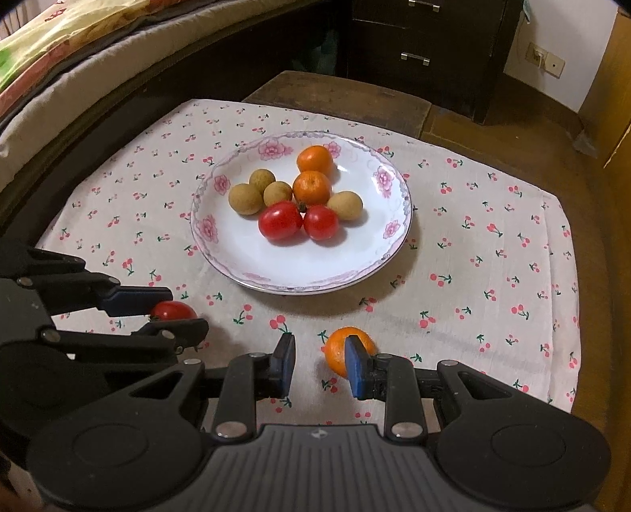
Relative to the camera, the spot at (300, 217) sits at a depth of 23.8 cm.
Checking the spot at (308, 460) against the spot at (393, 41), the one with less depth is the spot at (308, 460).
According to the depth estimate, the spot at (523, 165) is 74.2 cm from the camera.
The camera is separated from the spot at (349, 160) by 28.8 cm.
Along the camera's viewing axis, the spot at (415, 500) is 3.5 cm out.
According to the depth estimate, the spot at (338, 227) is 25.6 cm from the camera.
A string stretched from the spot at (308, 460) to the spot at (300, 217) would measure 20.4 cm.
